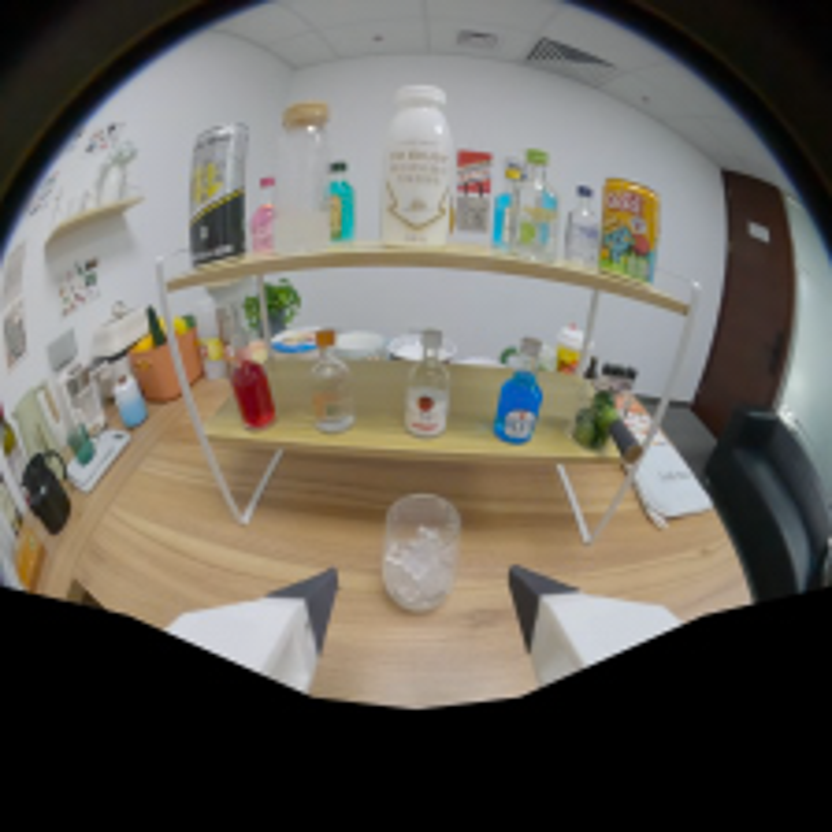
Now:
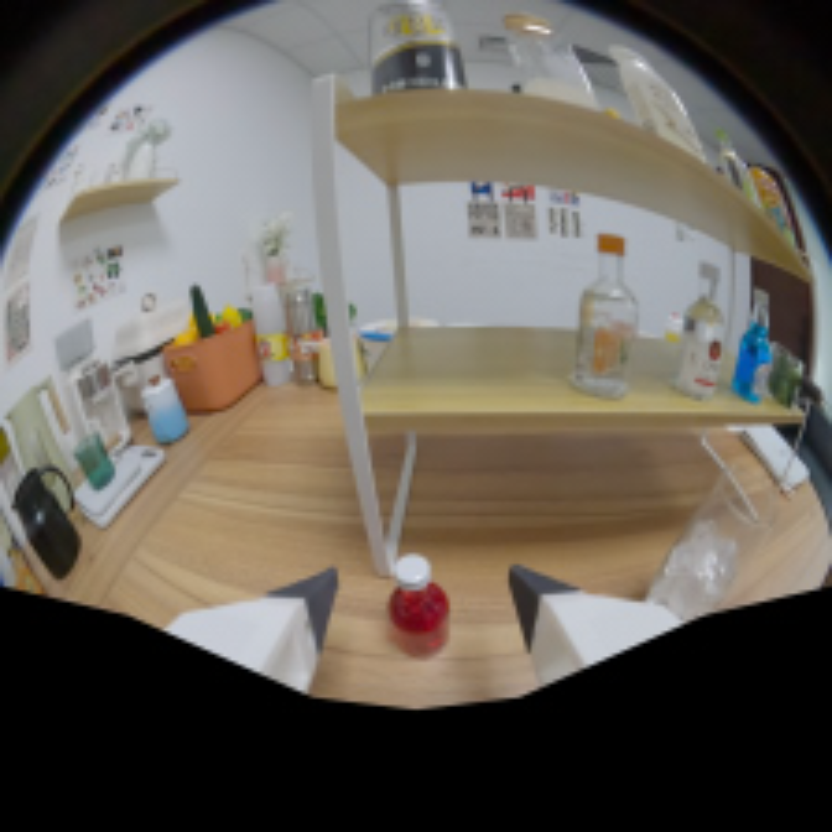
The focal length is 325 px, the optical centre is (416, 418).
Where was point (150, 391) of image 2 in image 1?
[119, 389]
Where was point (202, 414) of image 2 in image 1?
[157, 403]
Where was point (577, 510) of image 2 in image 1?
[382, 498]
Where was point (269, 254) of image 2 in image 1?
hidden
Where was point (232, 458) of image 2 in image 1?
[173, 441]
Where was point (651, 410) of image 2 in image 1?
[353, 444]
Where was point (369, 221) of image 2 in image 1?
hidden
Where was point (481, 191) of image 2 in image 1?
hidden
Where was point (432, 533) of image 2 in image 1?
[278, 500]
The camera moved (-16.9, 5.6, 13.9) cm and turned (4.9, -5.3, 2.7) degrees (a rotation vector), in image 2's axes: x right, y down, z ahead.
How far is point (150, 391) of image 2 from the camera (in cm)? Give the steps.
Same point in image 1: (119, 389)
Lens distortion: too large to triangulate
Depth by eye ≈ 42.1 cm
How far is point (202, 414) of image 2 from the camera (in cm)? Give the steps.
Same point in image 1: (157, 403)
Lens distortion: too large to triangulate
Depth by eye ≈ 56.4 cm
